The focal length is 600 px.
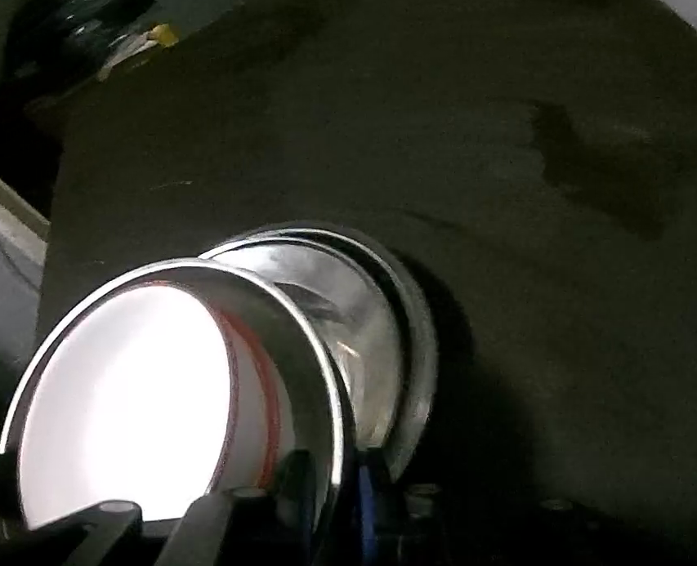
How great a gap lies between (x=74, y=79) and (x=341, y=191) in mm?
1576

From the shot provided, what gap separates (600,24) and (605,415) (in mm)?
248

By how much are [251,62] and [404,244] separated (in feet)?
0.83

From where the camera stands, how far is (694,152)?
25.7 cm

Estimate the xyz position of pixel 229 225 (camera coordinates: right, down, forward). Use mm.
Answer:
(-72, -35, 361)

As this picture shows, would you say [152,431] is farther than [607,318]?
No

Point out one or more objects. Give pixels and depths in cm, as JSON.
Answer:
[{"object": "white bowl", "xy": [129, 398], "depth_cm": 14.3}]

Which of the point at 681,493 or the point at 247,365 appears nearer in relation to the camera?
the point at 247,365

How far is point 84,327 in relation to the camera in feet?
0.53

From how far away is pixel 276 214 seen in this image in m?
0.35

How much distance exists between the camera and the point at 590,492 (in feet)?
0.65

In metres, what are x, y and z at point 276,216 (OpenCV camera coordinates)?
(-0.041, -0.038, 0.347)

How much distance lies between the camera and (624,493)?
0.19 m

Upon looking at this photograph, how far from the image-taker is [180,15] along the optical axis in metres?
1.10

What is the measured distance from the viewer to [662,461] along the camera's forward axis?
0.19 metres

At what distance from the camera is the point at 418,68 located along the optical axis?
14.58 inches

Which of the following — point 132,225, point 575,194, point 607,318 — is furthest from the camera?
point 132,225

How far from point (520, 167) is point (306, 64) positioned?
0.670 feet
